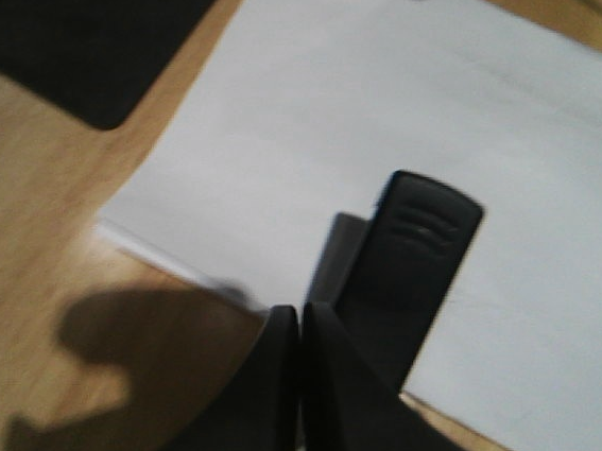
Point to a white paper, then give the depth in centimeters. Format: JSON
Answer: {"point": [395, 117], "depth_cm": 26.3}
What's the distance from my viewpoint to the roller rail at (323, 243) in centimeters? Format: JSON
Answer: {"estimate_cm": null}
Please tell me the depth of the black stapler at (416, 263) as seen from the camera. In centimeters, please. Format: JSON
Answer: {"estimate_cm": 16.6}
